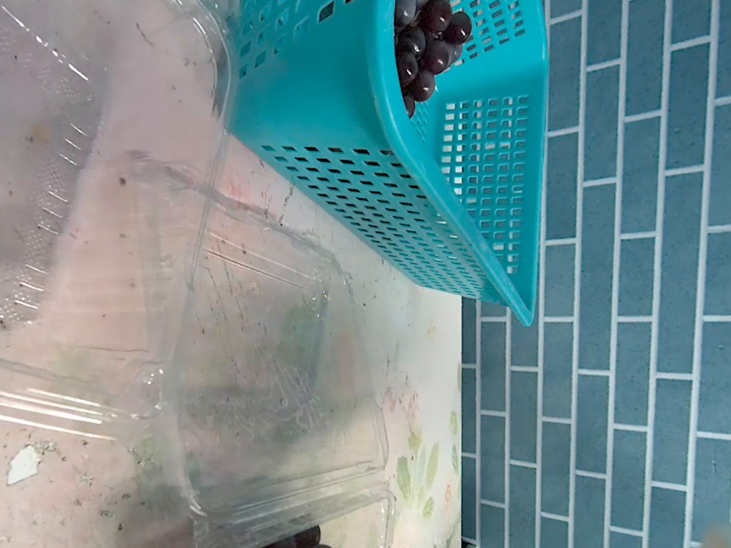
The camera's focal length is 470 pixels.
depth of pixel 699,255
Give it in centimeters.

Estimated at 56.8 cm.

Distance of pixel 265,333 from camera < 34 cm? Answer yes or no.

yes

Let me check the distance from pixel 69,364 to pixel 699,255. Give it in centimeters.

Roughly 63.1 cm.

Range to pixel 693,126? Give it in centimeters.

The depth is 57.8 cm.

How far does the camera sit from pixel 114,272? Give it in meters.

Depth: 0.182 m.

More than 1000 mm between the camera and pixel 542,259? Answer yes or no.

no

